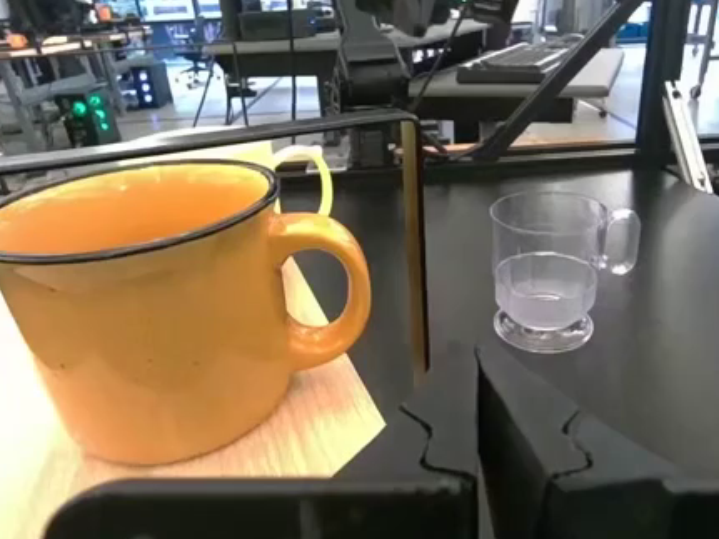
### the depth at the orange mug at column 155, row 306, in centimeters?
19.2 cm.

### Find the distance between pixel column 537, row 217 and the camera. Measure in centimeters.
34.5 cm.

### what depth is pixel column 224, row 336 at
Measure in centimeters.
21.0 cm.

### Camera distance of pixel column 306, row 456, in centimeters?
22.1 cm.

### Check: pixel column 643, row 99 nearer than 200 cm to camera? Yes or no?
Yes.

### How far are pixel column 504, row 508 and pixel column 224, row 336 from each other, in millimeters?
152 mm.

